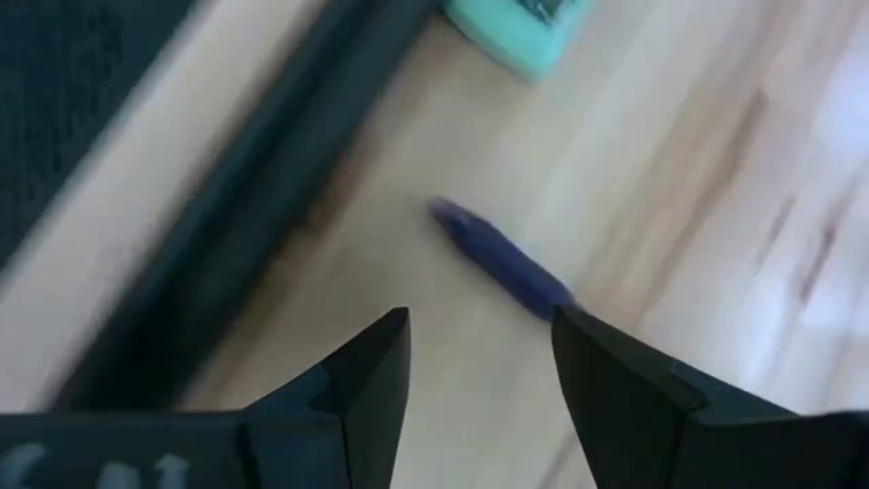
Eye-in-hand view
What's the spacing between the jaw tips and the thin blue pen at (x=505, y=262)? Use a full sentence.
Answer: The straight-line distance between the gripper tips and the thin blue pen at (x=505, y=262) is 0.7 in.
